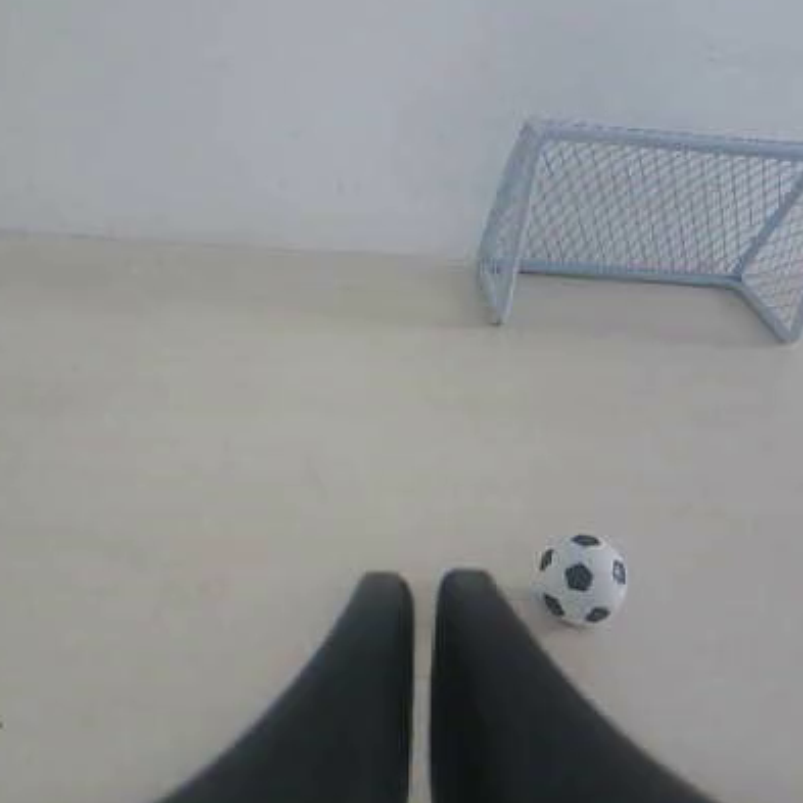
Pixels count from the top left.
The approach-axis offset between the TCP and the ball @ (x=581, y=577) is 0.233 m.
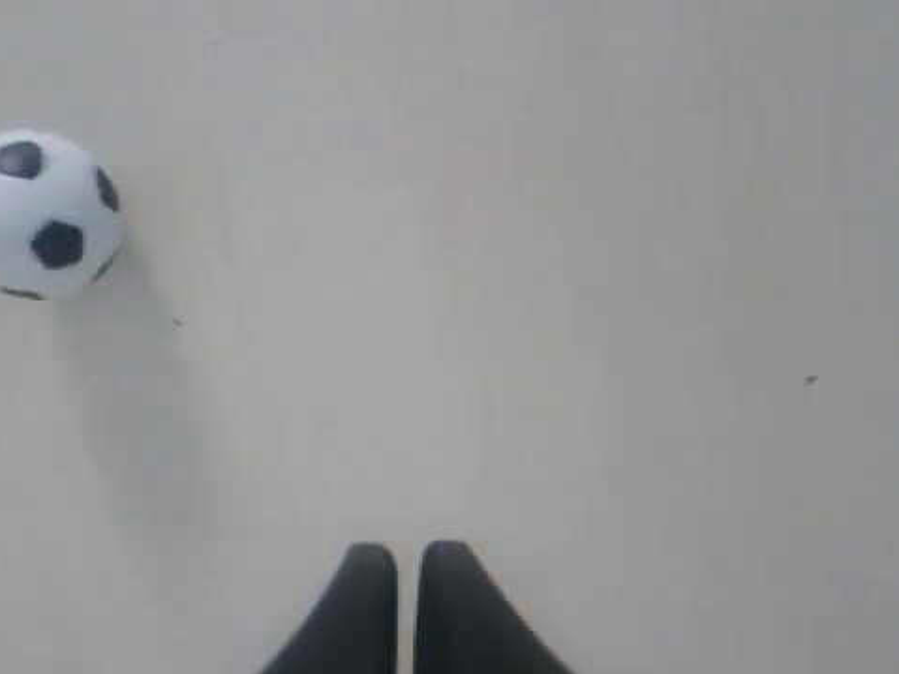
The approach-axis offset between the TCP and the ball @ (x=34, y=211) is 0.082 m.
